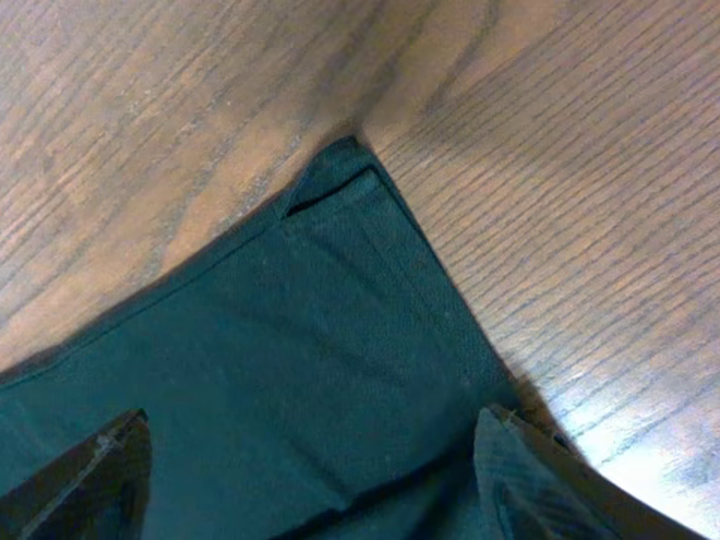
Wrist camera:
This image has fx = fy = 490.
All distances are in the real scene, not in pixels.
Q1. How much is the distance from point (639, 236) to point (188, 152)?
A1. 19.5 cm.

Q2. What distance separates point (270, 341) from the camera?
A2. 22.5 cm.

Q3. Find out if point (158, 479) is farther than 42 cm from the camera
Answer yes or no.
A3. No.

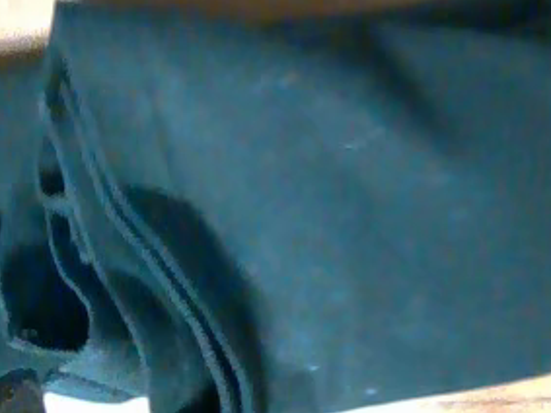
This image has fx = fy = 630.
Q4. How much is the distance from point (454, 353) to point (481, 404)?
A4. 6.7 cm.

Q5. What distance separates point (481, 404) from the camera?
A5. 24.8 cm.

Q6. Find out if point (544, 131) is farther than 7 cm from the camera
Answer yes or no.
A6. Yes.

